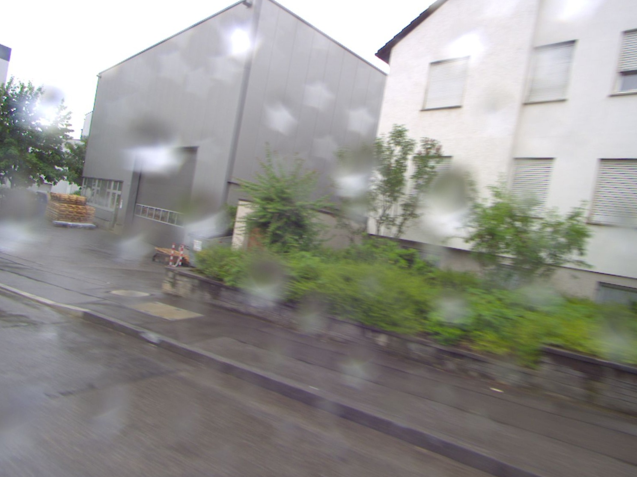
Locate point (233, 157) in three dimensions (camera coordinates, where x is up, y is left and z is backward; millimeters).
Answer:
(3162, 3432, -17290)

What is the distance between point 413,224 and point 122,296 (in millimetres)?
7972

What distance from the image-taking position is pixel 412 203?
1046 cm

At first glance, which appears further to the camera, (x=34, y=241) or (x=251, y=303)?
(x=34, y=241)

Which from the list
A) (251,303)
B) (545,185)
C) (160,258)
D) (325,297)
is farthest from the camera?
(160,258)

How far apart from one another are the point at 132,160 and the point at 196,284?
2051 centimetres

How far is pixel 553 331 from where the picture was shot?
515 centimetres

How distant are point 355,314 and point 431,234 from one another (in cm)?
637

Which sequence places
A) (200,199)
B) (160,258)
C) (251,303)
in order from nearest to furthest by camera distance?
(251,303) → (160,258) → (200,199)

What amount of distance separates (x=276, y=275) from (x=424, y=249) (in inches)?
253

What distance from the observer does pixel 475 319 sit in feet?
18.6

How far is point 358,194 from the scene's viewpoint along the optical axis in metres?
11.0

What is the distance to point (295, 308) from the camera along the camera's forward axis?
6894mm

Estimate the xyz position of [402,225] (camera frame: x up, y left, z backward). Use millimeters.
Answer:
(302, -2111, -10597)

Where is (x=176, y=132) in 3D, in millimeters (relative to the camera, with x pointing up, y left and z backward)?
(5138, 7128, -21532)

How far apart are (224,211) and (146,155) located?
38.3ft

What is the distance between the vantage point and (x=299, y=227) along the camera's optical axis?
9.46 meters

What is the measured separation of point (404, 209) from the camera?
1178 cm

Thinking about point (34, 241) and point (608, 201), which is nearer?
point (608, 201)

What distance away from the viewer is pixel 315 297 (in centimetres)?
662

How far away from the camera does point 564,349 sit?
4991mm

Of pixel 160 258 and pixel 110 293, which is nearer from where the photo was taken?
pixel 110 293

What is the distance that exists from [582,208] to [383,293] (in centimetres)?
608
